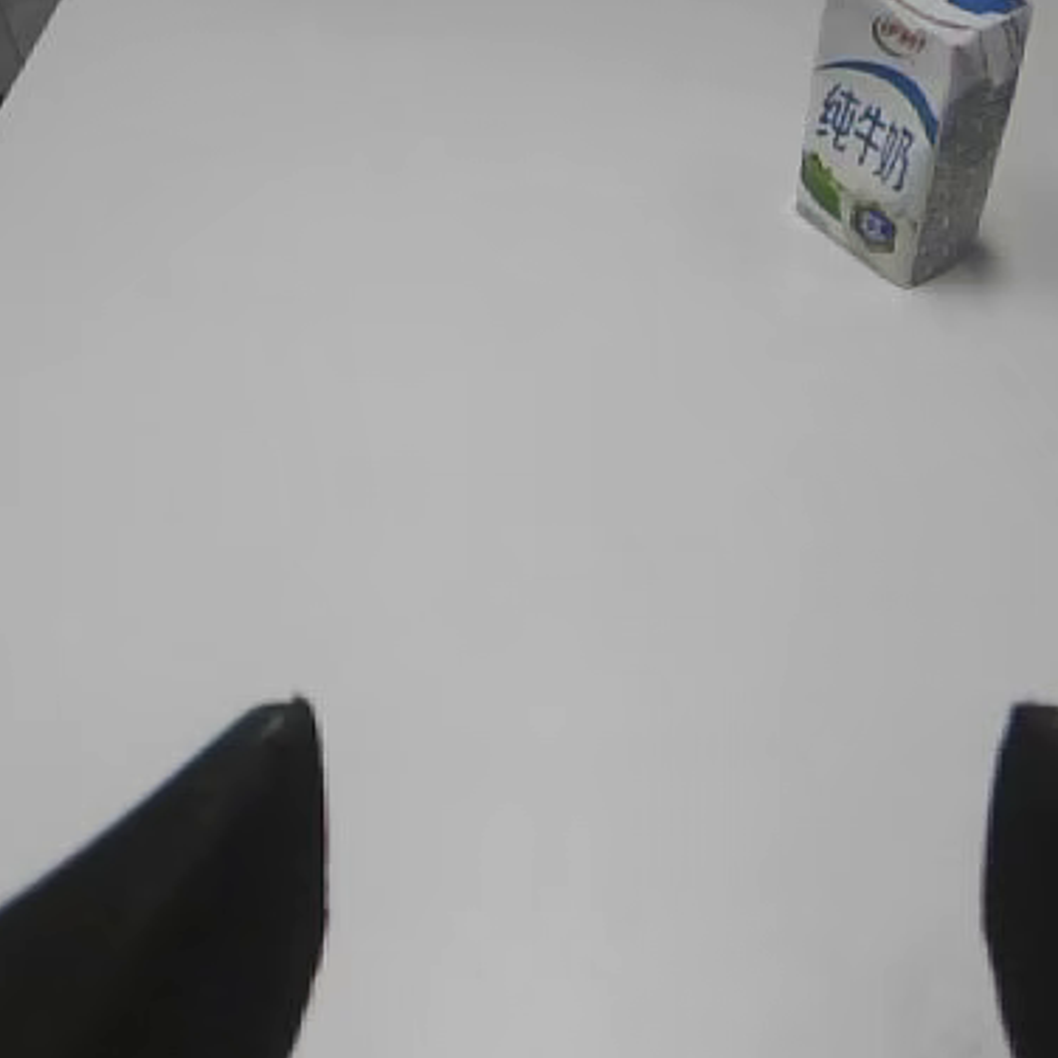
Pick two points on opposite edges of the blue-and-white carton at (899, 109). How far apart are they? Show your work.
True size: about 7.1 cm
Edge pixels: (810, 90), (1003, 132)
Apparent size = sqrt((1003 - 810)^2 + (132 - 90)^2) = 198 px
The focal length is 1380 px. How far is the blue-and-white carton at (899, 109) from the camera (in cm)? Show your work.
Depth = focal length * true size / apparent size = 1380 * 7.1 / 198 = 49.5 cm
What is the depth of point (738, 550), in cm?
43.7
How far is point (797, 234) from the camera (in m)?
0.541
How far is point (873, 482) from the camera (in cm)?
45.6
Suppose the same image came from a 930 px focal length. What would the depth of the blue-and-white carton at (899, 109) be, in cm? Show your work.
Depth = focal length * true size / apparent size = 930 * 7.1 / 198 = 33.3 cm
